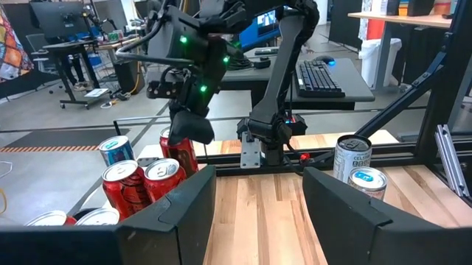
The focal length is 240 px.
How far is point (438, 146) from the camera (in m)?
0.521
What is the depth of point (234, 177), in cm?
60.3
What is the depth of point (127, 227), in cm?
3.7
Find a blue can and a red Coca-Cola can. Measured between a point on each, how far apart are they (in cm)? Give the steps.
Blue can: at (115, 148), depth ≈ 42.8 cm
Red Coca-Cola can: at (123, 175), depth ≈ 36.8 cm
Offset across the image ≈ 5.9 cm
Depth offset = 42.8 − 36.8 = 6.0 cm
Straight-line distance = √(offset across the image² + depth offset²) = √(5.9² + 6.0²) = 8.4 cm
